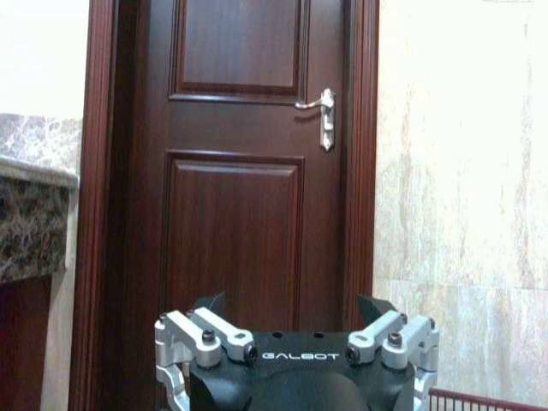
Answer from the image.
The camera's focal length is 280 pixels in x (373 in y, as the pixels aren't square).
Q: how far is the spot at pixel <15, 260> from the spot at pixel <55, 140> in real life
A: Between the spot at pixel <55, 140> and the spot at pixel <15, 260>, the distance is 27.8 cm.
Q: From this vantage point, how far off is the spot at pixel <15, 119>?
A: By my estimate, the spot at pixel <15, 119> is 78.4 cm from the camera.
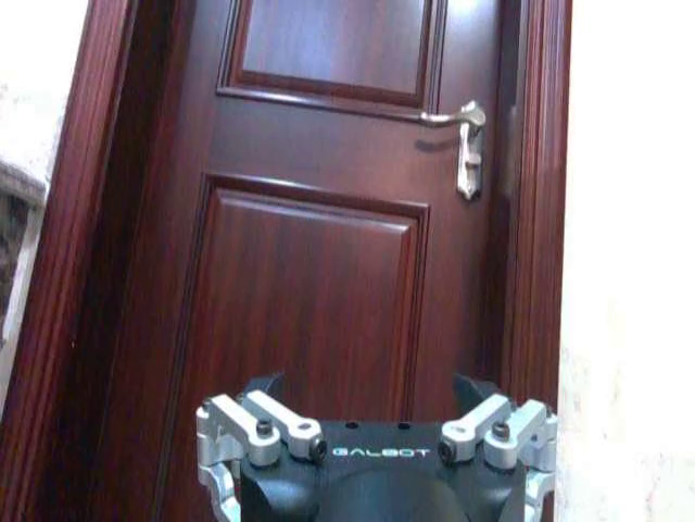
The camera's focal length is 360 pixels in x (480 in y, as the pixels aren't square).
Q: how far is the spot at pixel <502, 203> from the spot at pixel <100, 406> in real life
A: Between the spot at pixel <100, 406> and the spot at pixel <502, 203>, the distance is 74.3 cm.
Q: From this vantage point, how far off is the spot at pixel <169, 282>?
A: By my estimate, the spot at pixel <169, 282> is 65.4 cm from the camera.
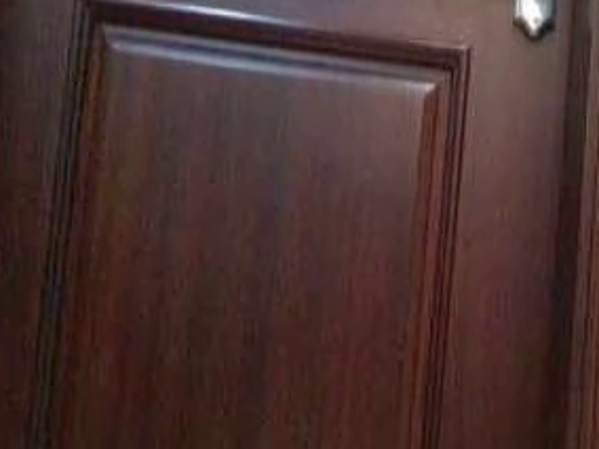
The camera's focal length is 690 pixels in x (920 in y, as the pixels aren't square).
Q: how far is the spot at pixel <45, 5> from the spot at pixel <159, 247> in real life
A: Between the spot at pixel <159, 247> and the spot at pixel <45, 5>, the distance is 23.7 cm.
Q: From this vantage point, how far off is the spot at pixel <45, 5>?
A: By my estimate, the spot at pixel <45, 5> is 82.4 cm from the camera.
